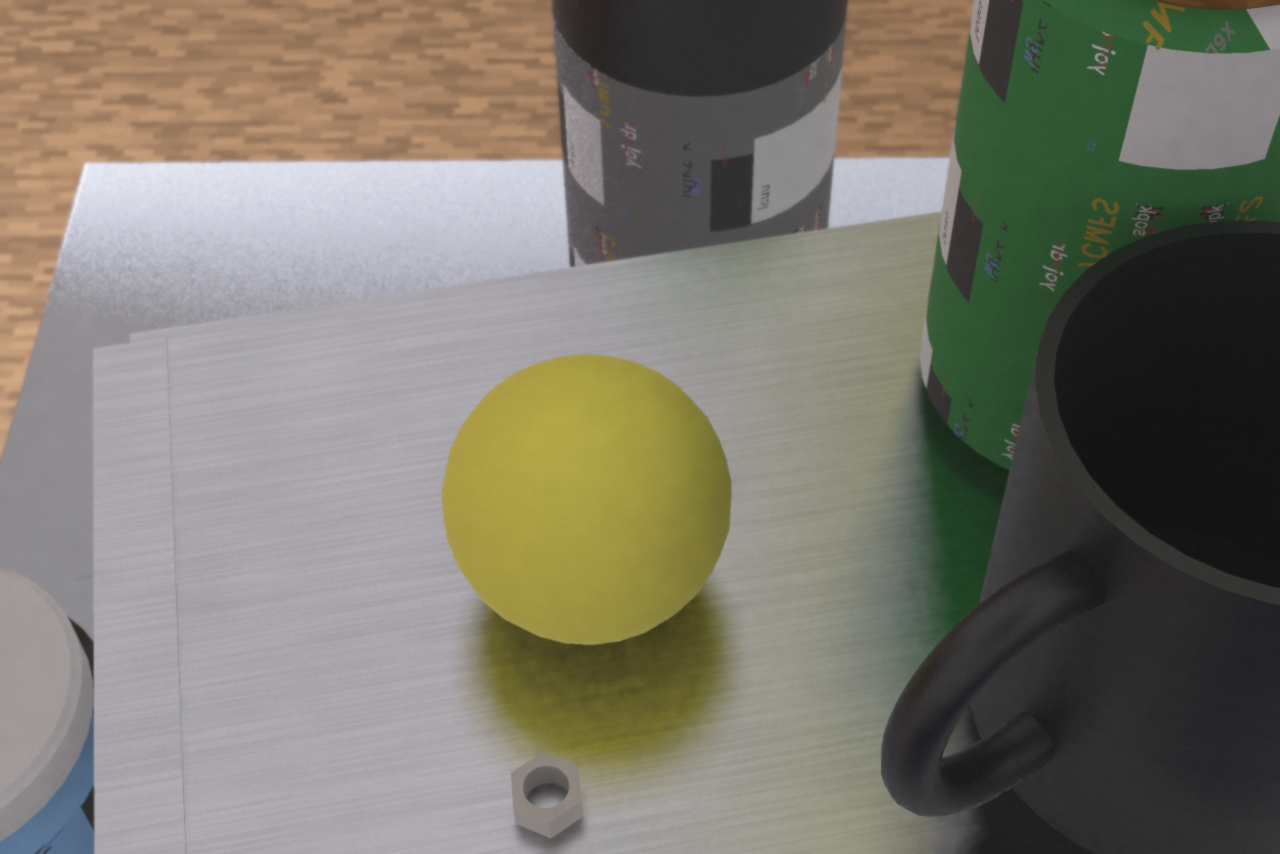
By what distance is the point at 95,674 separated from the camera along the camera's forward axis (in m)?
0.367

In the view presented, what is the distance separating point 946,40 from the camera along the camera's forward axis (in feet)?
5.896

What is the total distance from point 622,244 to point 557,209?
5.57 inches

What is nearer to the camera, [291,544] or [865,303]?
[291,544]

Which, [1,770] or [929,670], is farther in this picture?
[1,770]

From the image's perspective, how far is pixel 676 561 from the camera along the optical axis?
1.109 ft

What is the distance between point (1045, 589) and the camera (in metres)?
0.281

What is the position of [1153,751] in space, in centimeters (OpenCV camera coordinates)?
(8.6, 5.5, 30.6)

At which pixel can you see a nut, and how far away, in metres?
(537, 776), 0.348 metres

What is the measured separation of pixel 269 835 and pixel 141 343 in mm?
132

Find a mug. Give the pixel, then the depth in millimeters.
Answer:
(1150, 621), 283 millimeters

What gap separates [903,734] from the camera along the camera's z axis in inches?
11.37

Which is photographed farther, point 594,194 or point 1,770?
point 594,194

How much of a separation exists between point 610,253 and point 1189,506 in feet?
0.819

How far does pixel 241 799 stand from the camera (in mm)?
350

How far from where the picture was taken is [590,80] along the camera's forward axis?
529mm

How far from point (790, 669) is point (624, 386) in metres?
0.070

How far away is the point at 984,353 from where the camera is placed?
0.370 m

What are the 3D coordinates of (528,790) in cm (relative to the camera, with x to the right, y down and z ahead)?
(-2.1, 6.9, 34.9)
